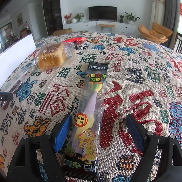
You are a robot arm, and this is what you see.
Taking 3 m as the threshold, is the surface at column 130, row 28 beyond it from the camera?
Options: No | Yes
No

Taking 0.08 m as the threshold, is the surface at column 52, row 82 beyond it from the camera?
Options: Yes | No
Yes

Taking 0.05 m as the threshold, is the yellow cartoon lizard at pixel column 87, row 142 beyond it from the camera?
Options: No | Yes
Yes

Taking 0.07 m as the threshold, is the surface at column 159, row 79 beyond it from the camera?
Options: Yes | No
Yes

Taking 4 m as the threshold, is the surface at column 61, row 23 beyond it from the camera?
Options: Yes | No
No

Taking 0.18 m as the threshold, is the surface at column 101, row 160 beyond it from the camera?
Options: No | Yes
No

